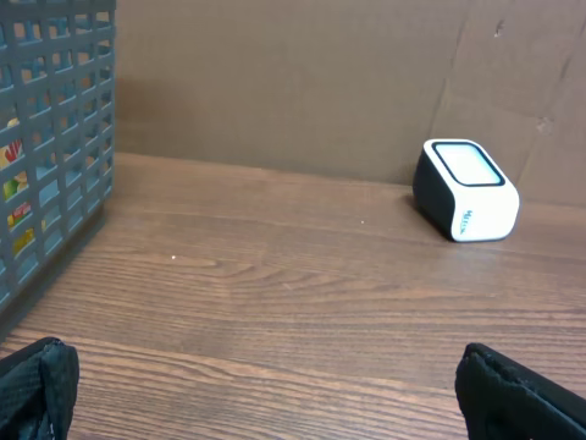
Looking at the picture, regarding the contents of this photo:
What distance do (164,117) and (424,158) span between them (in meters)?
0.391

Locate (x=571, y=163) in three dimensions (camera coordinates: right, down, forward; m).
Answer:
(0.403, -0.082, 0.603)

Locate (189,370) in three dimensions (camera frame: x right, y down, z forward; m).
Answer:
(-0.076, 0.111, 0.287)

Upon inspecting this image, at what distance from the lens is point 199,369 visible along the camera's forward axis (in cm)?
28.8

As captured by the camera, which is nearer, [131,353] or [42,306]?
[131,353]

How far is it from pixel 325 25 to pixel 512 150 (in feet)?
1.068

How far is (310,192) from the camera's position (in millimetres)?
570

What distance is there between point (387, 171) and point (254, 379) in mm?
430

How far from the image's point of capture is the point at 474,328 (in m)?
0.364

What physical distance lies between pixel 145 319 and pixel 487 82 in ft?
1.719

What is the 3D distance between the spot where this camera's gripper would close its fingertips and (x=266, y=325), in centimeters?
24.8

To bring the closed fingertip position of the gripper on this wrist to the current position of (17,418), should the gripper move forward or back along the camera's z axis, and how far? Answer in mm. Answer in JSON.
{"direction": "back", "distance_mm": 20}

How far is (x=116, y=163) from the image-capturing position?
0.589 m

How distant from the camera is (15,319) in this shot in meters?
0.299

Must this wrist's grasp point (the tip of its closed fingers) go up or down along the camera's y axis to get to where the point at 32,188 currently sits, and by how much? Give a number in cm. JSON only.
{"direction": "up", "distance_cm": 5.6}

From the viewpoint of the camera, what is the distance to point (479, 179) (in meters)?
0.490

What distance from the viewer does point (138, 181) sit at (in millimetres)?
543

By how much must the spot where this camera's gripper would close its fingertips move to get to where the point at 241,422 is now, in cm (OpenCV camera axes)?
(-2.6, 9.9, 16.3)

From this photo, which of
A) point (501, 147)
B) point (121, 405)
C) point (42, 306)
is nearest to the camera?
point (121, 405)

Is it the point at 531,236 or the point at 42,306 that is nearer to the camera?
the point at 42,306

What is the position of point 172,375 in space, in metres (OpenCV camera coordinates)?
(-0.087, 0.113, 0.281)

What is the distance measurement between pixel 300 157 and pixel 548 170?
0.366 metres

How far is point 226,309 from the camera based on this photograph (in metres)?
0.346

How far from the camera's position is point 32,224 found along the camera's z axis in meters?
0.274

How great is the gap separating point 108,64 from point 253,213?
9.18 inches

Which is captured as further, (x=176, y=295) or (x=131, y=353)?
(x=176, y=295)

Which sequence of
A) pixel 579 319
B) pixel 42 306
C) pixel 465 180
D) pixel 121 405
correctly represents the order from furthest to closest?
pixel 465 180 > pixel 579 319 > pixel 42 306 > pixel 121 405
